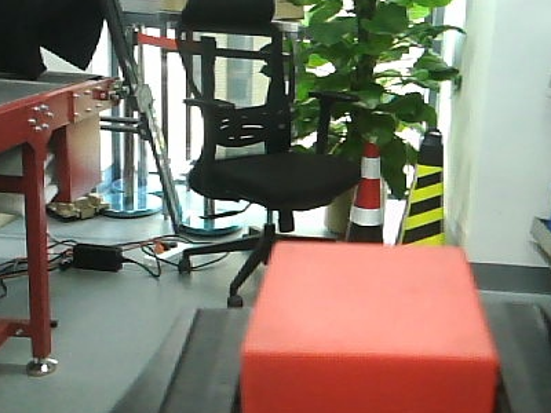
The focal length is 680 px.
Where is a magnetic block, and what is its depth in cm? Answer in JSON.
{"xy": [372, 365], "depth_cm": 8.0}
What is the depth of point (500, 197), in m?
2.57
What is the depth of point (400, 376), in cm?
8.1
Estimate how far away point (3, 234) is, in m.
2.93
